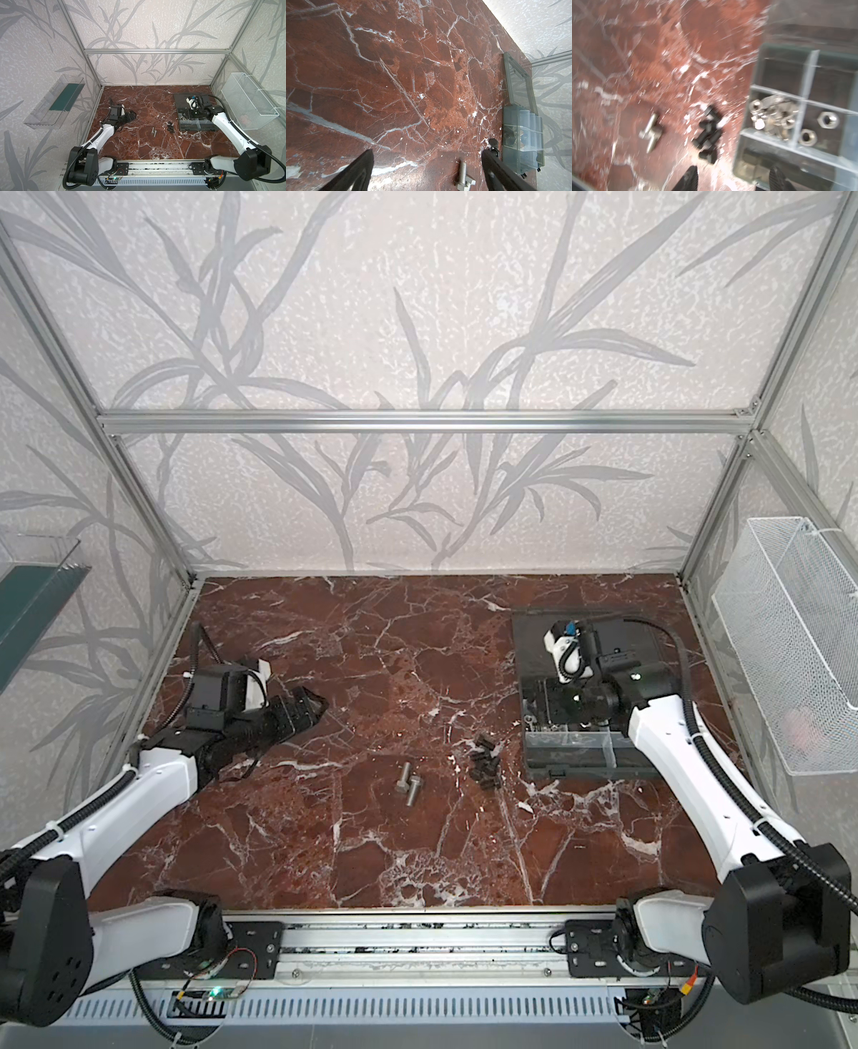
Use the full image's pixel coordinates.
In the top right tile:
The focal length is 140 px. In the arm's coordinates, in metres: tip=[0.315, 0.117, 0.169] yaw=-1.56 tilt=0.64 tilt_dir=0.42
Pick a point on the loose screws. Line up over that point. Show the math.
Loose screws: at (708, 137)
Spot straight below the gripper: (754, 140)
Offset right in the image: about -0.094 m
Offset up in the image: about -0.009 m (measured parallel to the ground, though from here the point appears above the landing spot)
Image right, in the arm's axes = (cos(yaw), sin(yaw)) = (cos(-1.56), sin(-1.56)) = (0.011, -1.000)
Image up, in the arm's axes = (-sin(yaw), cos(yaw)) = (1.000, 0.011)
Move = offset right * image right + offset up * image up = -0.094 * (0.011, -1.000) + (-0.009) * (1.000, 0.011) = (-0.010, 0.094) m
Goal = tip + move = (0.315, 0.117) + (-0.010, 0.094) = (0.305, 0.211) m
Length of the move = sqrt((-0.010)^2 + 0.094^2) = 0.095 m
Lined up before moving (within 0.02 m)? 0.095 >= 0.02, so no
